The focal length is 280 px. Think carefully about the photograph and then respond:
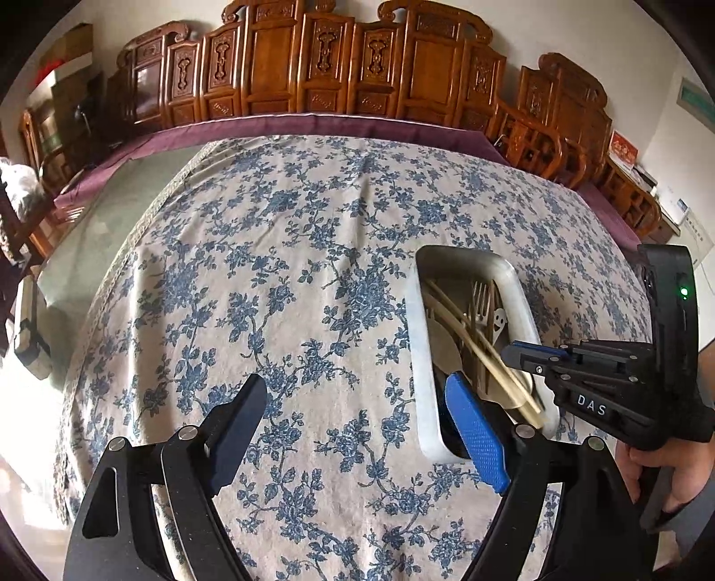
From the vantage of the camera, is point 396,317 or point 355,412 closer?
point 355,412

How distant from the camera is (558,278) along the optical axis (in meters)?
0.36

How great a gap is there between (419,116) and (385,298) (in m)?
1.12

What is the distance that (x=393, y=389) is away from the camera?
243 mm

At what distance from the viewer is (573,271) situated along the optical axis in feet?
1.23

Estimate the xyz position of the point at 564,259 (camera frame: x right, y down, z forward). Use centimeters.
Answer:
(37.4, -8.1, 38.9)

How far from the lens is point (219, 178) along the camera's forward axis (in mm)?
422

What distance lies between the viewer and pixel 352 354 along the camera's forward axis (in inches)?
10.23

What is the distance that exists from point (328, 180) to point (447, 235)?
0.709 feet

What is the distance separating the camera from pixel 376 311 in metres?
0.29

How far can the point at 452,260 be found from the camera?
29.3 centimetres

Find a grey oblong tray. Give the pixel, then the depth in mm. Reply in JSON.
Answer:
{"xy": [515, 292], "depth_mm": 268}

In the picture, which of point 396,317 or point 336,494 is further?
point 396,317

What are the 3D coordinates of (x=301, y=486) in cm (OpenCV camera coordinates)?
(-4.5, 14.9, 18.6)

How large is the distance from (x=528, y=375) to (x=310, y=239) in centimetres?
29.9

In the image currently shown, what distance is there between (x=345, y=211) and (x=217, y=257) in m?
0.19

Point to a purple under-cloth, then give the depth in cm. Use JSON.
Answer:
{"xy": [313, 123], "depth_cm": 87.8}

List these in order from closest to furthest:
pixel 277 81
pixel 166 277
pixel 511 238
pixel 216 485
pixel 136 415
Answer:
pixel 216 485 → pixel 136 415 → pixel 166 277 → pixel 511 238 → pixel 277 81

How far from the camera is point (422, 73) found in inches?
33.82
